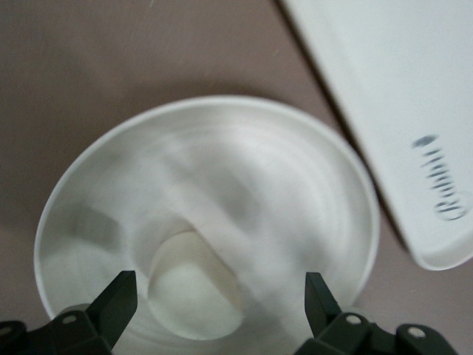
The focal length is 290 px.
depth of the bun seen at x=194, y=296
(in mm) 157mm.
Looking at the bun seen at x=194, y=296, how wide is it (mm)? 65mm.
